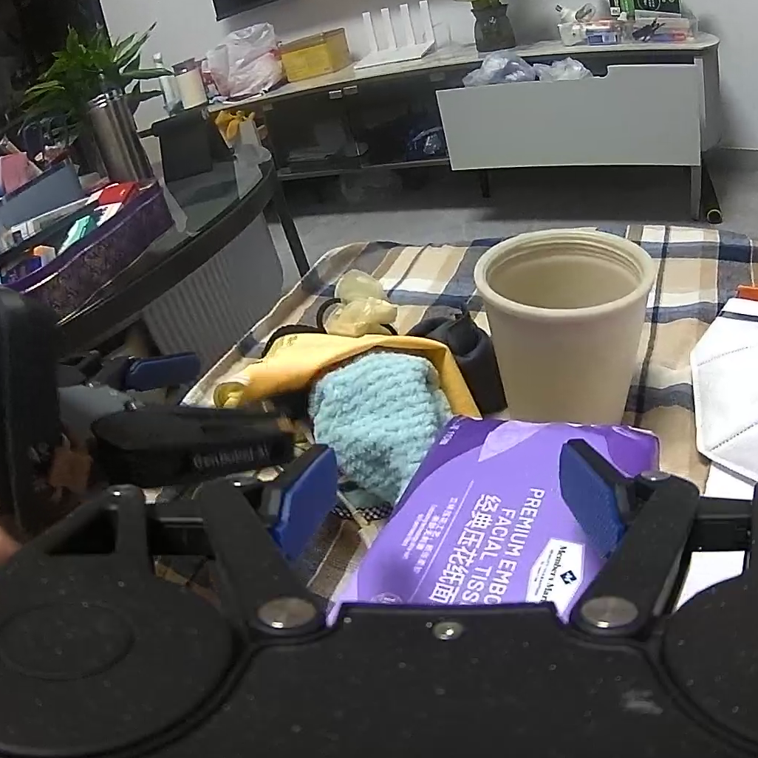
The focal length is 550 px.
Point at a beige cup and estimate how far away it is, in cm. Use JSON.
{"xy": [586, 323], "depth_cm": 22.9}
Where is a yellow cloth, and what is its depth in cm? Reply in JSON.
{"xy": [298, 357], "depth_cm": 27.0}
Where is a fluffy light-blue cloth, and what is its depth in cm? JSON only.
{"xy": [377, 410], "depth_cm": 25.4}
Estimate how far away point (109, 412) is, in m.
0.195
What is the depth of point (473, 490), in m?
0.199
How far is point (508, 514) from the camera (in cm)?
18.6
